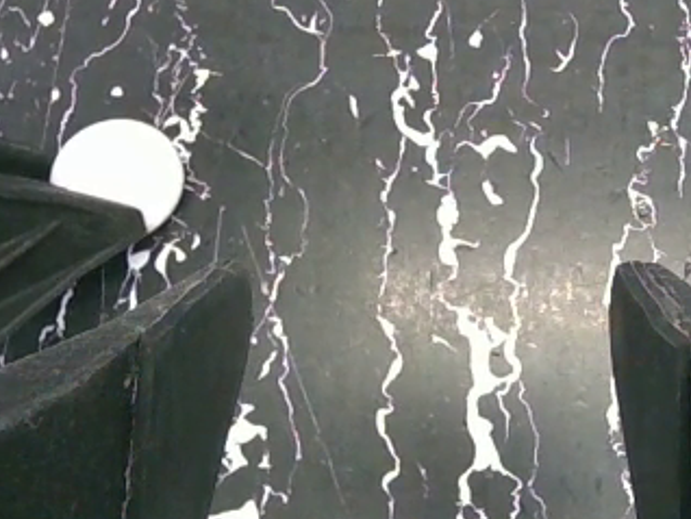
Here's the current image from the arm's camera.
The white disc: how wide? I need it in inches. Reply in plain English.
Probably around 1.3 inches.
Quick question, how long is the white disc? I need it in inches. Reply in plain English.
I'd guess 1.8 inches.
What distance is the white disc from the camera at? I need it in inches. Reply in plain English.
About 13.1 inches from the camera.
